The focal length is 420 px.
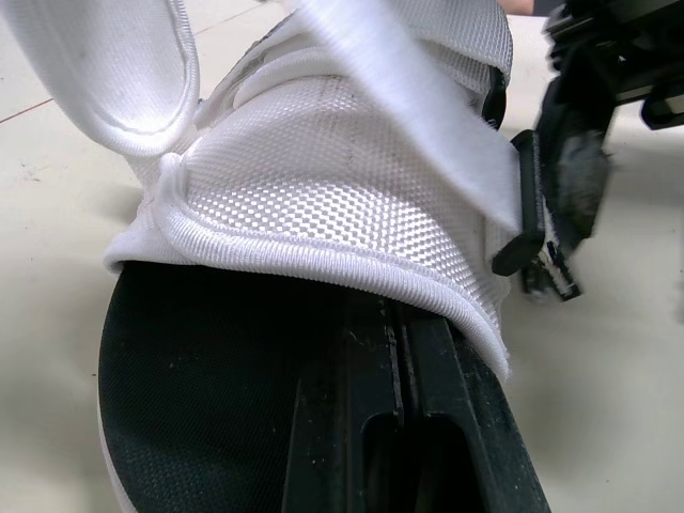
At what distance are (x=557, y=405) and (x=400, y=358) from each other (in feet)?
0.275

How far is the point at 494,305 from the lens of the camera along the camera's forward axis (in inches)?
3.20

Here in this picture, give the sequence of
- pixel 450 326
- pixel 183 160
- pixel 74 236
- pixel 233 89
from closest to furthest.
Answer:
1. pixel 450 326
2. pixel 183 160
3. pixel 233 89
4. pixel 74 236

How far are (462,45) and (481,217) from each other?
53 millimetres

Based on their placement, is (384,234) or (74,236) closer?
(384,234)

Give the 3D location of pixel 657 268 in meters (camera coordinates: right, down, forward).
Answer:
(0.125, 0.005, 0.165)

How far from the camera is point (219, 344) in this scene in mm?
95

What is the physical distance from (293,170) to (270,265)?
0.061ft

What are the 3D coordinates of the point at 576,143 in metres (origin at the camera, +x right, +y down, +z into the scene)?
(0.064, -0.031, 0.114)

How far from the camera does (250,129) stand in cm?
8.2

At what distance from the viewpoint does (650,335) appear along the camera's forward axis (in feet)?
0.460

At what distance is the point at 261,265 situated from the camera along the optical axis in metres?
0.068

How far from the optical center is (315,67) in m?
0.082

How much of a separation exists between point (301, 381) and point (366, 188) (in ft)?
0.110

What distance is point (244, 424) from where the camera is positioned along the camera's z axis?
0.287 feet

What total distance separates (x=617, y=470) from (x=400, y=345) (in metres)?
0.087

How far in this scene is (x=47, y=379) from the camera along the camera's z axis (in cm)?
11.9

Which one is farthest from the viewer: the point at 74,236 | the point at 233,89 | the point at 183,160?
the point at 74,236

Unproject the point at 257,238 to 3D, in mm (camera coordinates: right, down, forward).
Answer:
(-14, -3, 69)

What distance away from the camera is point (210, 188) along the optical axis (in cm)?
8.0

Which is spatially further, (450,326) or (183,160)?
(183,160)

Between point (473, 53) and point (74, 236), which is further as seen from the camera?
point (74, 236)

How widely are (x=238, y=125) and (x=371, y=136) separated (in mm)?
29
